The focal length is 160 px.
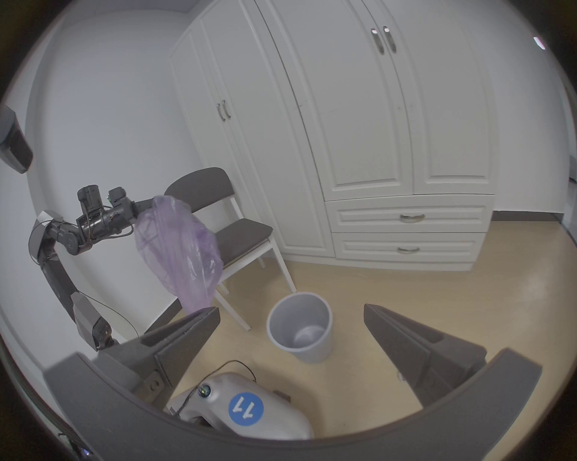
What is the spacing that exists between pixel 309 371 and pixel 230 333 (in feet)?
1.557

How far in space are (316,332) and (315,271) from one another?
0.414 metres

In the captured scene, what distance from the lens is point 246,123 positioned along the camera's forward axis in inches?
26.40

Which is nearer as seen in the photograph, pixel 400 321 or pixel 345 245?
pixel 400 321

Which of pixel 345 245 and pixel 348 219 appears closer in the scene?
pixel 348 219

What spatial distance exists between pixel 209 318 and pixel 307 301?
22.18 inches

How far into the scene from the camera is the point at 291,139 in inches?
24.89

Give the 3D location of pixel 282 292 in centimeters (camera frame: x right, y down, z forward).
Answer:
(-3.2, 37.0, 90.9)

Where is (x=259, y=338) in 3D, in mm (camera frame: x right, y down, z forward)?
(-145, 537, 676)

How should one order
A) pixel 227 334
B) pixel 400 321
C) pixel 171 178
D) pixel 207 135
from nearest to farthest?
pixel 400 321 < pixel 227 334 < pixel 207 135 < pixel 171 178

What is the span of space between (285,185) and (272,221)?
0.281 metres

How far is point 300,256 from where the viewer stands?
1048mm

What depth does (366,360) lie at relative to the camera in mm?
453

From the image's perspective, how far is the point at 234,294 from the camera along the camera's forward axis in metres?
1.001

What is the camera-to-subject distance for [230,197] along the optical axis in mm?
910

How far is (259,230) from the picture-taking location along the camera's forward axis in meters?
0.686

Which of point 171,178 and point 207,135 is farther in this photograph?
point 171,178

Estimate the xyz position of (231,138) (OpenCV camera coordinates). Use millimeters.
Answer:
(-312, -515, 756)

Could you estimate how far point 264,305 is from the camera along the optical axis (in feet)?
2.813

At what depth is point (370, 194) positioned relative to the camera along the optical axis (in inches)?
24.15

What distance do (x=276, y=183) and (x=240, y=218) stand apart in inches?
13.02

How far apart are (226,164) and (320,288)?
0.931 metres

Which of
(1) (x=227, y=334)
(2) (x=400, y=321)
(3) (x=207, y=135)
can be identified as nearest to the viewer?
(2) (x=400, y=321)
